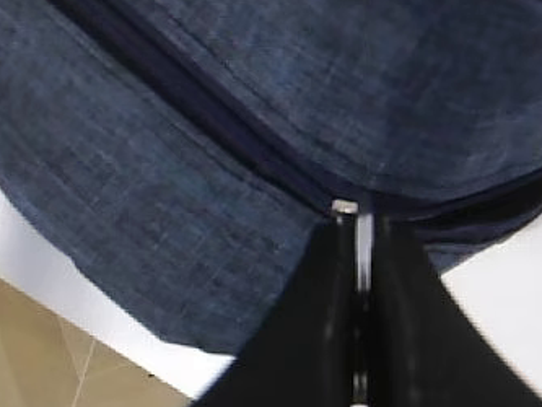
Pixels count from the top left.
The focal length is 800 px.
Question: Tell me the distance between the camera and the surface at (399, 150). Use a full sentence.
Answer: The distance between the lens and the surface at (399, 150) is 6.4 inches.

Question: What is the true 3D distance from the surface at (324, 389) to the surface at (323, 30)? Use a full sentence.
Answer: The distance of the surface at (324, 389) from the surface at (323, 30) is about 3.6 inches.

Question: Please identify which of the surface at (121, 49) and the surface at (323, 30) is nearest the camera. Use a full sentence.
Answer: Weighing the surface at (121, 49) against the surface at (323, 30) for camera distance, the nearer is the surface at (323, 30).

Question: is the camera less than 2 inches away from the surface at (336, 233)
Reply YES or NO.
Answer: NO.

